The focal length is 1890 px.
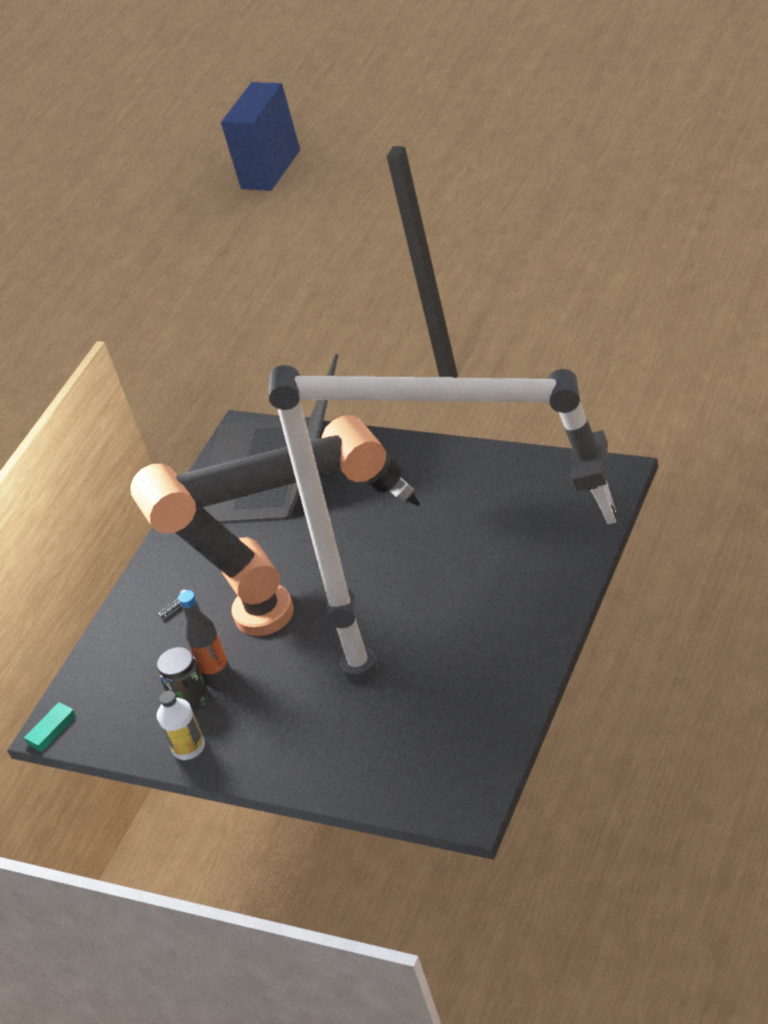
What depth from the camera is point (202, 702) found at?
3.70 m

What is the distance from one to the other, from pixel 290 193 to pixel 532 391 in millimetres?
3695

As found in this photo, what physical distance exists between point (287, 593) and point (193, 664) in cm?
28.7

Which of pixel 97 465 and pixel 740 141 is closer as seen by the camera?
pixel 97 465

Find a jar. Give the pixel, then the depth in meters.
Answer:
(183,676), 3.642 meters

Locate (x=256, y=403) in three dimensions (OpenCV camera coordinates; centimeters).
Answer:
(-40.0, -34.0, 592.3)

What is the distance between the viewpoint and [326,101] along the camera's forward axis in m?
7.19

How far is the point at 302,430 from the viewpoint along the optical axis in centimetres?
325.7

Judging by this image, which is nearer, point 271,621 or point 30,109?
point 271,621

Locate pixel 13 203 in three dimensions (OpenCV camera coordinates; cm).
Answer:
(-139.5, -116.2, 711.4)

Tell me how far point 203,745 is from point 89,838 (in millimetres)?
1099

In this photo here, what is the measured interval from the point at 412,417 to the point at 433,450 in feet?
5.24

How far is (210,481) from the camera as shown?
11.736 feet

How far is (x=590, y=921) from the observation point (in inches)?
168.80

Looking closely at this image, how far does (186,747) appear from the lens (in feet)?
11.80

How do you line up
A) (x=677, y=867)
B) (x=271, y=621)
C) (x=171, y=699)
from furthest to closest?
(x=677, y=867) → (x=271, y=621) → (x=171, y=699)

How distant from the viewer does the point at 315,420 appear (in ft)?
13.43

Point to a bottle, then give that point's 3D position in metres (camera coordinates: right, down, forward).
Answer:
(180, 726), at (-0.383, 0.404, 3.557)

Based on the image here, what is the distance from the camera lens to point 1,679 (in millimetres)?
4188
